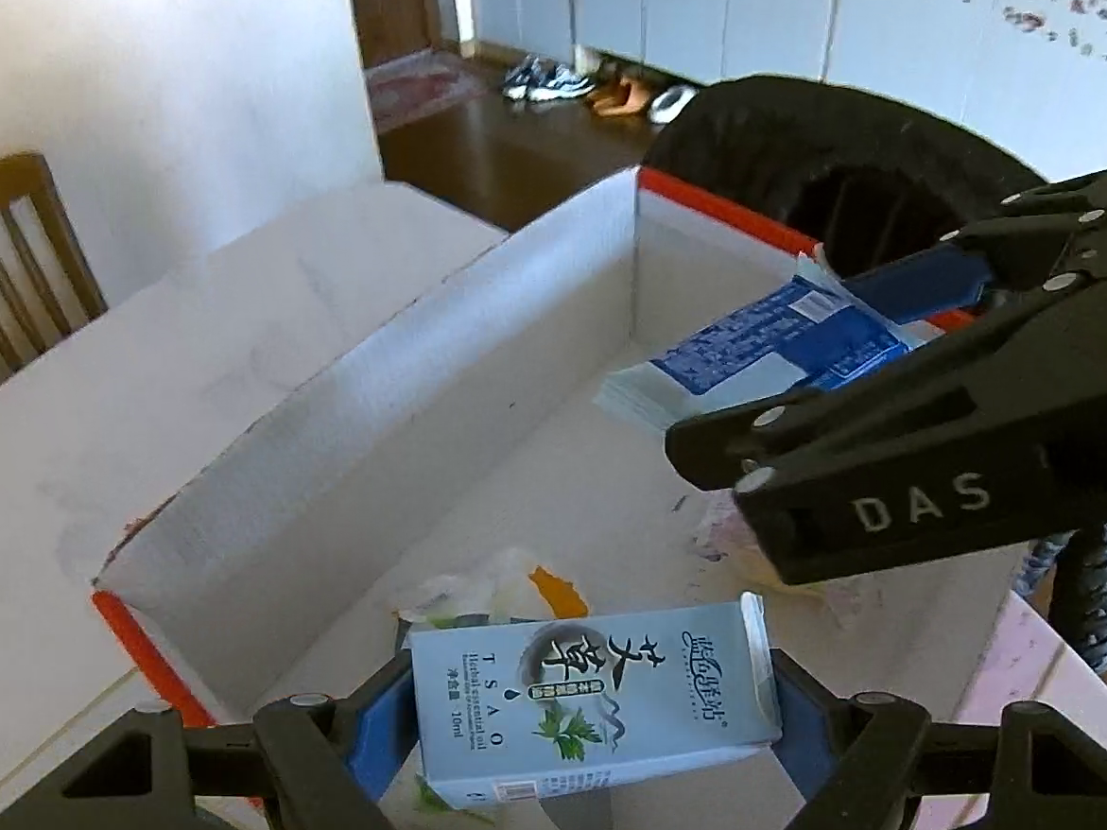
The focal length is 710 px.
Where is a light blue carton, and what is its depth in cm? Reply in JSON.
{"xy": [592, 704], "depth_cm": 11.4}
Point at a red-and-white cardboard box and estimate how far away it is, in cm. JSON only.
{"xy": [371, 393], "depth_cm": 23.9}
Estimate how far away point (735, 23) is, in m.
1.673
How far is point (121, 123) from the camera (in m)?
0.740
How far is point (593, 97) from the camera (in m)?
2.160
